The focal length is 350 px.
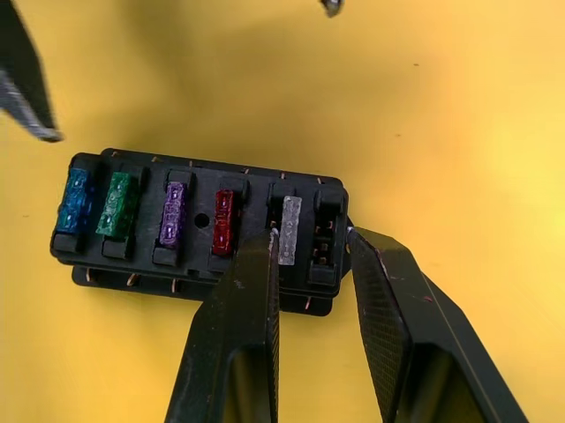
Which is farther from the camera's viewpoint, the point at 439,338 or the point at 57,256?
the point at 57,256

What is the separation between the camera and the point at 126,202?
0.111 meters

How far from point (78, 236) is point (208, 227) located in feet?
0.133

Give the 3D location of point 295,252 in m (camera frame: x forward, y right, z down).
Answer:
(0.112, 0.004, 0.014)

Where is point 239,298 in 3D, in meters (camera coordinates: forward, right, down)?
(0.067, -0.008, 0.017)

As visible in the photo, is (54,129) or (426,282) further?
(54,129)

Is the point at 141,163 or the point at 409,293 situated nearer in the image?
the point at 409,293

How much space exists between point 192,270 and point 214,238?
1.4 cm

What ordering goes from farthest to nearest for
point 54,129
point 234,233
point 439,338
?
point 234,233 → point 54,129 → point 439,338

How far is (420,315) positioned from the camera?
0.206 ft

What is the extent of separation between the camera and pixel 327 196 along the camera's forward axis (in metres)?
0.113

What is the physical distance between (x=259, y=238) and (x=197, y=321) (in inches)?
1.50

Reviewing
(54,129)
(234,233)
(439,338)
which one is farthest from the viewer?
(234,233)

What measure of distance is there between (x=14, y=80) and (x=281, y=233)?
0.079 meters

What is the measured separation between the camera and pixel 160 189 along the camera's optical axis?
0.387 ft

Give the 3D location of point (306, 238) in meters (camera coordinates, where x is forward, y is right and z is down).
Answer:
(0.113, 0.008, 0.009)

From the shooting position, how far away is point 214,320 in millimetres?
64

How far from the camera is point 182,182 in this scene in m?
0.115

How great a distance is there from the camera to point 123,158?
0.398 ft

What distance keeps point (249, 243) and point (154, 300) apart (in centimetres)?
5.9

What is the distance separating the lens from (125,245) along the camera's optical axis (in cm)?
10.9

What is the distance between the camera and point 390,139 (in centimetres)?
14.8

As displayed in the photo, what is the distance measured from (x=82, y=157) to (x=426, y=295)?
0.112m
